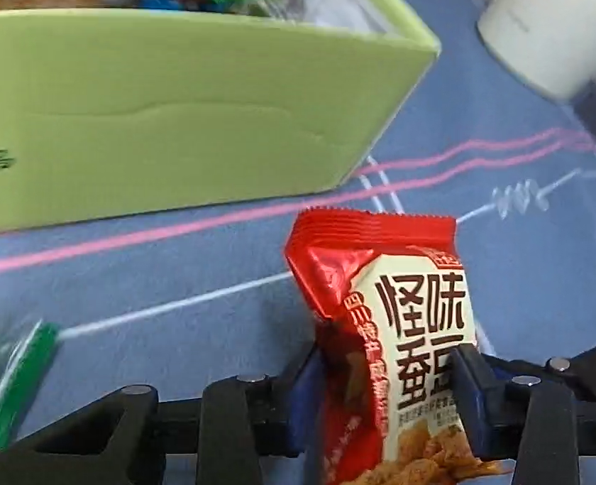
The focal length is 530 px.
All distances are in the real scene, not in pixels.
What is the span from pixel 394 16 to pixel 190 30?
9.9cm

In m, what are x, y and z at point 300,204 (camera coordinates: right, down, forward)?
(0.001, -0.017, 0.248)

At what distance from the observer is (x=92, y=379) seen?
16.4cm

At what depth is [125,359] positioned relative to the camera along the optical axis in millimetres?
172

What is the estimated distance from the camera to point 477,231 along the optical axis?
0.291 meters

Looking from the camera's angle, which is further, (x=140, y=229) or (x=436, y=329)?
(x=140, y=229)

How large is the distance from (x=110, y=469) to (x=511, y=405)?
7.5cm

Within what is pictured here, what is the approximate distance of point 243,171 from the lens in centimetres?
21.4

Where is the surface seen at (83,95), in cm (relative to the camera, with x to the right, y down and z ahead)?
(-6.6, -4.3, 14.6)

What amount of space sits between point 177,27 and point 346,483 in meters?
0.131

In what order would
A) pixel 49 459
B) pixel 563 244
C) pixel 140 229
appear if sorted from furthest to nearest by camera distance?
pixel 563 244, pixel 140 229, pixel 49 459

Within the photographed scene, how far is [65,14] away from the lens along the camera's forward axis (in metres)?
0.121

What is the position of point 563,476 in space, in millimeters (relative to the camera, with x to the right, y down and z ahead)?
(37, 34, 64)

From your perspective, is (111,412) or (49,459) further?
(111,412)

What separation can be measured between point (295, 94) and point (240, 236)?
0.066 m

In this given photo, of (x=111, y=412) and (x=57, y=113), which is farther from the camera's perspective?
(x=57, y=113)

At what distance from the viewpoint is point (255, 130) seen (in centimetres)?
19.5

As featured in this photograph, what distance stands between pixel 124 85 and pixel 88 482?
0.117 metres

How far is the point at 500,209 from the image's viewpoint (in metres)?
0.314

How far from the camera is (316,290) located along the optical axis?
0.128 meters

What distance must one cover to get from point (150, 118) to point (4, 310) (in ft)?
0.271

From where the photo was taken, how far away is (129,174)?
0.607ft

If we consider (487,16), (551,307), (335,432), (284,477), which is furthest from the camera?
(487,16)
